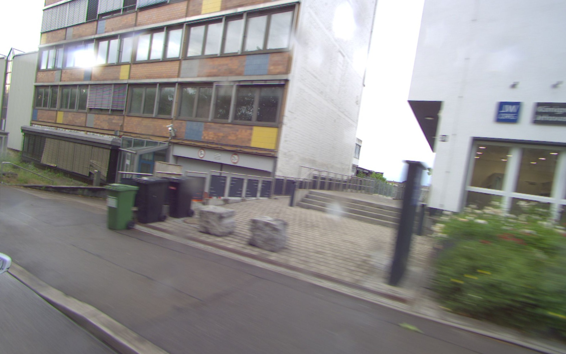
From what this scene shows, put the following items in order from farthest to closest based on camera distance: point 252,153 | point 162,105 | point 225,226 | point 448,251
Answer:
point 162,105, point 252,153, point 225,226, point 448,251

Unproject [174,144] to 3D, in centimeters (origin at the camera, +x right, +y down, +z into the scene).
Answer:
(-639, -224, 1690)

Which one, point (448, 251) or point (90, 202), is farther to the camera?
point (90, 202)

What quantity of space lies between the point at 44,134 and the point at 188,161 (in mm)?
16184

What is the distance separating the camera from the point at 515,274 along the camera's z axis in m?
3.60

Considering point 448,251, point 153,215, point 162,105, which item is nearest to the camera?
point 448,251

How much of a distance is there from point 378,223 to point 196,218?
594cm

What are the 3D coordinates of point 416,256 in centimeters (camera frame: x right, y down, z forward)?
(288, 150, 634)

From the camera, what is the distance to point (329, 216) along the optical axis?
10199mm

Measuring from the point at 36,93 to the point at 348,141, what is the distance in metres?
28.5

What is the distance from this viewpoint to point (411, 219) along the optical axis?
14.3ft

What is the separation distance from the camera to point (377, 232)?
333 inches

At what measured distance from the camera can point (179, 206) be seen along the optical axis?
7.65 meters

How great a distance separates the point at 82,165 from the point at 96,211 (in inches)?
614

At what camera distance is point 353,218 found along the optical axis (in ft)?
34.0

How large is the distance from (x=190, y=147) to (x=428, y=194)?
487 inches

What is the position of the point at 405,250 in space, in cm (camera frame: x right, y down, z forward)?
(182, 94, 436)

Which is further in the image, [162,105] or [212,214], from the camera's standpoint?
[162,105]

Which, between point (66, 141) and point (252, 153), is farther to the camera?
point (66, 141)

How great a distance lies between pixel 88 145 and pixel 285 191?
619 inches

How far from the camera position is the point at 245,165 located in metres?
14.2

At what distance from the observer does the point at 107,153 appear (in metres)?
19.2

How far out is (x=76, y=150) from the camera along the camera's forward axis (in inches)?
841
